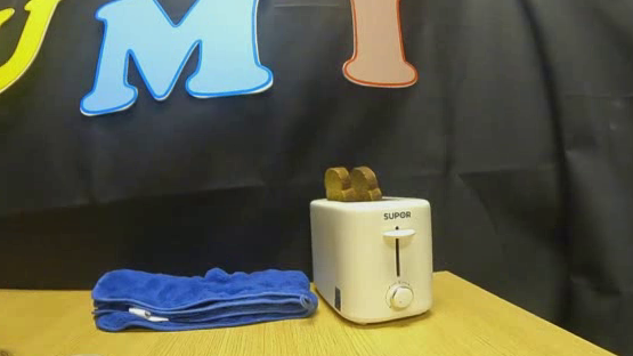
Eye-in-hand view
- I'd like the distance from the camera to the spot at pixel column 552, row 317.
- Estimated at 53.8 centimeters.
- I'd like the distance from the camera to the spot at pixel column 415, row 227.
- Estimated at 42.1 centimeters.
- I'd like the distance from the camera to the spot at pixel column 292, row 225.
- Estimated at 63.7 centimeters.
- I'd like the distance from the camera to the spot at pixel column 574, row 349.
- Estimated at 26.9 centimeters.
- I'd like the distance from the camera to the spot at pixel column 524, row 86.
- Estimated at 64.5 centimeters.
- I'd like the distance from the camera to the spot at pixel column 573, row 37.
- Estimated at 55.6 centimeters.
